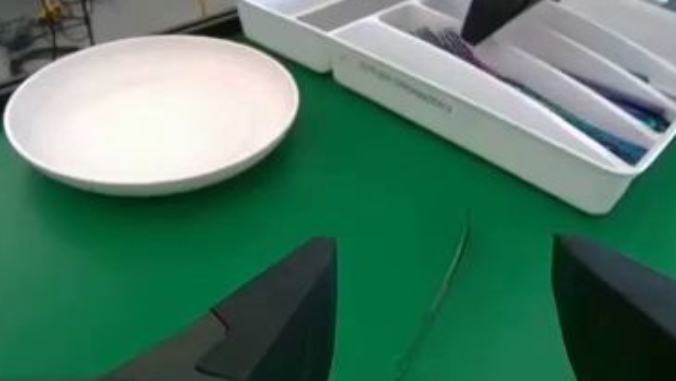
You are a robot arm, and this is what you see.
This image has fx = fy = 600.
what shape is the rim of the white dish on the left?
round

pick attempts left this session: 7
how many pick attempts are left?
7 attempts

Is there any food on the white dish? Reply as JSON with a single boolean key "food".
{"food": false}

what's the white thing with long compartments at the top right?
a cutlery tray

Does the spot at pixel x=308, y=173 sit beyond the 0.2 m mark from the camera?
yes

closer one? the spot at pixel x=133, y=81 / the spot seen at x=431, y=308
the spot seen at x=431, y=308

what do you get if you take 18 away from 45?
Taking 18 away from 45 leaves 27.

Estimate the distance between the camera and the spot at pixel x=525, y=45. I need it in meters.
0.526 m

